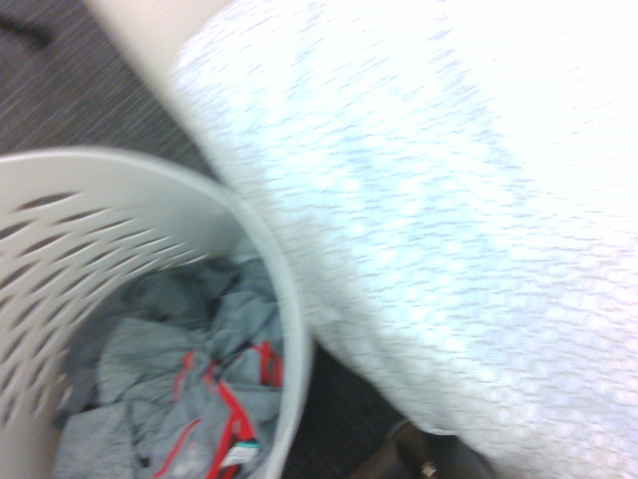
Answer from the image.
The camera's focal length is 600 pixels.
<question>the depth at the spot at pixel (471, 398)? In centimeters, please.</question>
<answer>49.6cm</answer>
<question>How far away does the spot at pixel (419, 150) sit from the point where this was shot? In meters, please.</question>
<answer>0.521m</answer>
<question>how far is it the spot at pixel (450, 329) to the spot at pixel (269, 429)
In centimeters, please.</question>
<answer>37.3cm</answer>
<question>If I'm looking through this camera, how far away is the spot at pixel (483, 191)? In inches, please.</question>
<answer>20.0in</answer>
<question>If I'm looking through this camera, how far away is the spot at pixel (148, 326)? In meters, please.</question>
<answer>0.845m</answer>
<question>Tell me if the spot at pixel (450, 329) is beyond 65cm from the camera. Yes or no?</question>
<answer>no</answer>
